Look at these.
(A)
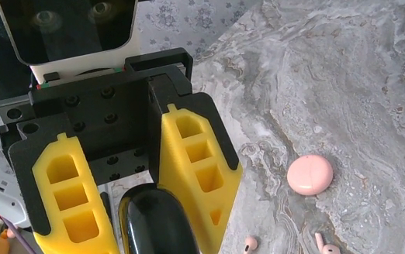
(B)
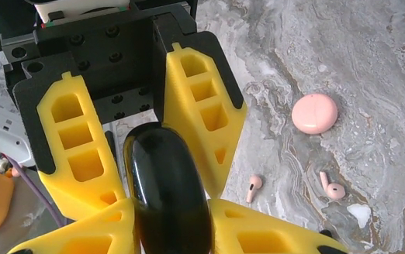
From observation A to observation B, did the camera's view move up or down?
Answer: down
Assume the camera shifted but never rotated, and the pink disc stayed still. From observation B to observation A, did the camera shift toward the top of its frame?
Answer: yes
